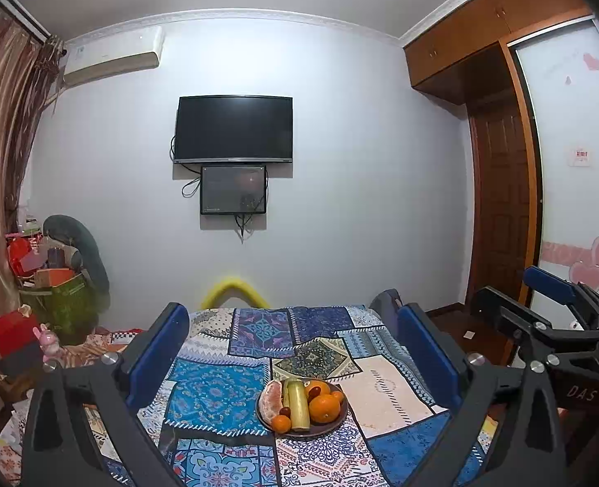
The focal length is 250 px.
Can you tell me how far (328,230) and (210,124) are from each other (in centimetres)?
101.8

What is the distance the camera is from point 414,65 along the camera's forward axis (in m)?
1.567

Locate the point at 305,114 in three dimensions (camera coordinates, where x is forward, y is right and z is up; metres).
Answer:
(1.531, 0.043, 0.862)

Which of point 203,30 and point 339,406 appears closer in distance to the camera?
point 339,406

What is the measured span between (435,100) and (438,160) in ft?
1.909

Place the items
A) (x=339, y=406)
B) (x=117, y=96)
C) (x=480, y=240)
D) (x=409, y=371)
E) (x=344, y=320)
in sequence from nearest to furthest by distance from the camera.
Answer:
(x=339, y=406), (x=409, y=371), (x=344, y=320), (x=117, y=96), (x=480, y=240)

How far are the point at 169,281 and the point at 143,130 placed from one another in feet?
3.288

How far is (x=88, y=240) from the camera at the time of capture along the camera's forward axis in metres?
1.165

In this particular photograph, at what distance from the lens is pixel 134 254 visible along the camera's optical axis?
4.520 feet

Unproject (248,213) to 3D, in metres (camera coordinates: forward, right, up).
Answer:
(1.468, -0.300, 0.174)

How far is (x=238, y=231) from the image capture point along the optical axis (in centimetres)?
153.5

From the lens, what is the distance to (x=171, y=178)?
138.4 centimetres

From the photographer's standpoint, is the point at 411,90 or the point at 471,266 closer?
the point at 411,90

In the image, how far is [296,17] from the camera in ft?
4.497

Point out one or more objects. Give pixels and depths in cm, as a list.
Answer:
- patchwork tablecloth [220, 395]: 48.0 cm
- dark round plate [337, 422]: 40.3 cm
- yellow-green banana [298, 405]: 41.7 cm

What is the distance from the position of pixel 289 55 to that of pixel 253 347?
1.802 meters

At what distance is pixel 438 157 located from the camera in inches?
72.69

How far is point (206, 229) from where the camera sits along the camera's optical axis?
148.5 centimetres
